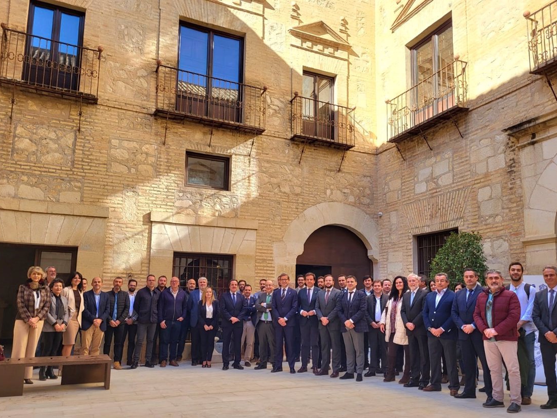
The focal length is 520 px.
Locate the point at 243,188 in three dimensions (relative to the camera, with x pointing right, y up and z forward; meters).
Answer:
(-0.76, 0.45, 11.40)

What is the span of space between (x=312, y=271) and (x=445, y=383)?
545 cm

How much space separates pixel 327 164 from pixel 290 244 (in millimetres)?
2158

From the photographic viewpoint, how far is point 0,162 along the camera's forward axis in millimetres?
9432

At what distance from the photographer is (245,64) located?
11.9 metres

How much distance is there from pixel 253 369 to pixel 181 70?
6245 mm

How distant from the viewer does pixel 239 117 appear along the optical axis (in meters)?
11.7

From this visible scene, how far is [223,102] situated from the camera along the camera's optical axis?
11551 mm

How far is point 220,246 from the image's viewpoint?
11.0 metres

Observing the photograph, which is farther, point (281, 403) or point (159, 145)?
point (159, 145)

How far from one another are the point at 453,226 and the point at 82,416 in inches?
296

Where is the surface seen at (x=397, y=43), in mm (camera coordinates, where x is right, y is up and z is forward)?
(2844, 3948, 12473)

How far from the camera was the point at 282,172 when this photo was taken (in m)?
11.9

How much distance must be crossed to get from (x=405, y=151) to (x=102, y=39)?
686cm

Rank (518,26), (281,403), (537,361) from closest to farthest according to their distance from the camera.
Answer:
1. (281,403)
2. (537,361)
3. (518,26)

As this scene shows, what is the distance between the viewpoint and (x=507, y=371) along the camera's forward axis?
5.75 meters

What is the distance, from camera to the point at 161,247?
10429 millimetres

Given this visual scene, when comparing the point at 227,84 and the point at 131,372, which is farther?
the point at 227,84

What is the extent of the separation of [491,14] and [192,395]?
8.53m

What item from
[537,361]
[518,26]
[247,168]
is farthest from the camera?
[247,168]

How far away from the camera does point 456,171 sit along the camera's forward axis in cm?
1029

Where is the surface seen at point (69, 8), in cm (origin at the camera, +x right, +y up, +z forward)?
(-421, 405, 1062)
